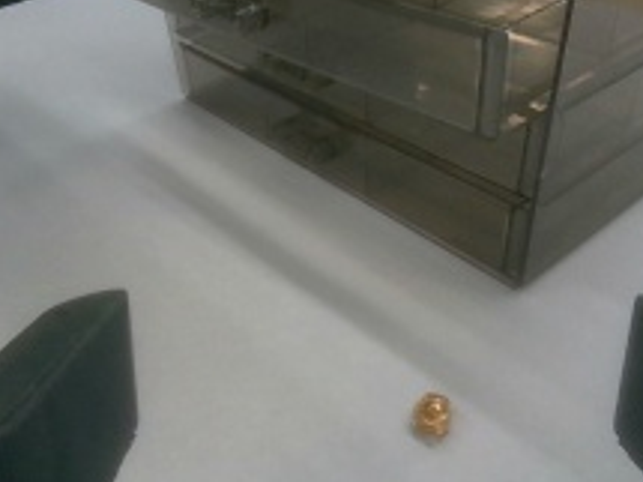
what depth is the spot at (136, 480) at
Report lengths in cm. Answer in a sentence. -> From the viewpoint of this photo, the spot at (136, 480) is 18.4 cm away.
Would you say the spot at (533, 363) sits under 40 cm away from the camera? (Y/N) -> Y.
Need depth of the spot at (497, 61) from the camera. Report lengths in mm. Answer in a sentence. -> Relative to the camera, the spot at (497, 61) sits at a depth of 184 mm.
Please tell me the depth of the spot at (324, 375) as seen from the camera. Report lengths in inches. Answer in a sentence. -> The camera is separated from the spot at (324, 375) by 8.2 in.
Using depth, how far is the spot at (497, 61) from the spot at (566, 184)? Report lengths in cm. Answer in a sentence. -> The spot at (566, 184) lies at a distance from the spot at (497, 61) of about 5.7 cm.
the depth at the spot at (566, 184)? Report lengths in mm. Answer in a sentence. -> From the viewpoint of this photo, the spot at (566, 184) is 219 mm away.
